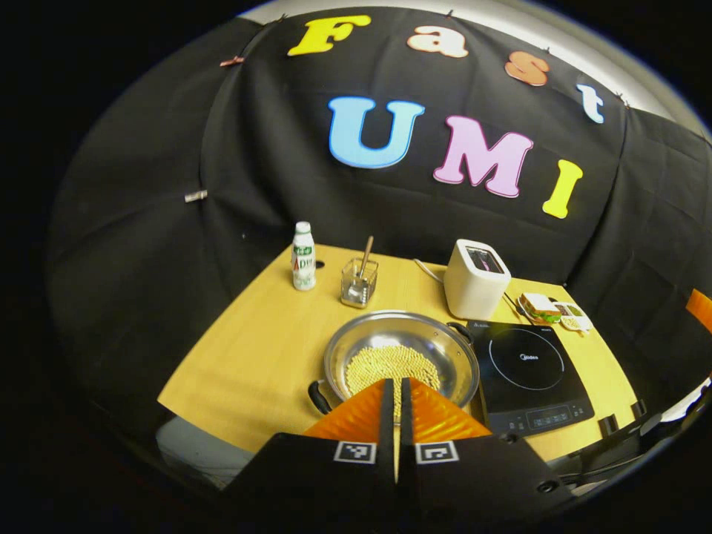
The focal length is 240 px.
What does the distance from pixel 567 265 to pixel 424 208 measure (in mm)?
828

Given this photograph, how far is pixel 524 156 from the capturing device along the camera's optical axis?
2.117 ft

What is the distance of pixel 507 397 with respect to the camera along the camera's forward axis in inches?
11.45

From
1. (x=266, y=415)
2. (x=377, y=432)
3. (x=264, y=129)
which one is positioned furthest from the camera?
(x=264, y=129)

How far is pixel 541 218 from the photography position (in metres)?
0.757

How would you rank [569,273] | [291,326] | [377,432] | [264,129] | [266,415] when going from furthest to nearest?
[569,273] → [264,129] → [291,326] → [266,415] → [377,432]

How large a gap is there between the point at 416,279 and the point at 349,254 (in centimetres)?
27.0

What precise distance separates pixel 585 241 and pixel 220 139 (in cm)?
173.7

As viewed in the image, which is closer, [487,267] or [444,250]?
[487,267]

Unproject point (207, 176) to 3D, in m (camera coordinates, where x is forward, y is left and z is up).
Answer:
(0.755, 0.620, 0.408)

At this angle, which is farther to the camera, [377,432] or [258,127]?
[258,127]

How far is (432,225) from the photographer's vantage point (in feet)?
2.855

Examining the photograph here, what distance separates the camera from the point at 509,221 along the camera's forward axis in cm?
79.6

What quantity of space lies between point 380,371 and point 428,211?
679 millimetres

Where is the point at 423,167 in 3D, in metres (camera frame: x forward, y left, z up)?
(0.757, -0.229, 0.406)

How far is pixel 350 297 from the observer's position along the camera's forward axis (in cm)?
59.2

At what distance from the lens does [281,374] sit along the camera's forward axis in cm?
39.5

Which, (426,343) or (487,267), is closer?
(426,343)

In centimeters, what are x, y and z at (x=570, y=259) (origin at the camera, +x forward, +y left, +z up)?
(81.8, -104.9, 5.0)

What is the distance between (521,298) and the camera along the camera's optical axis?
1.988 ft

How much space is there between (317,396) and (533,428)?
358 millimetres

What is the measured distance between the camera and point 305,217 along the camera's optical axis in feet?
2.938

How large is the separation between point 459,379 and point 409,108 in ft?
3.006
